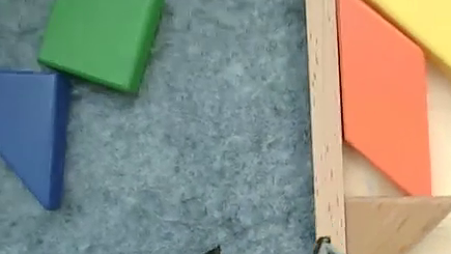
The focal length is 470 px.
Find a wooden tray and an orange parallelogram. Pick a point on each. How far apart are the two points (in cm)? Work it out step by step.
Wooden tray: pixel (323, 152), depth ≈ 14.9 cm
Orange parallelogram: pixel (383, 90), depth ≈ 14.5 cm
Difference in the image plane ≈ 2.6 cm
Depth difference = 14.9 - 14.5 = 0.4 cm
Total distance = √(difference in the image plane² + depth difference²) = √(2.6² + 0.4²) = 2.6 cm
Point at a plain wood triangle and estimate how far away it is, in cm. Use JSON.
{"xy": [389, 225], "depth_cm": 15.1}
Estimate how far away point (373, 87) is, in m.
0.146
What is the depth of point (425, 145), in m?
0.144
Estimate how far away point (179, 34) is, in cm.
16.3
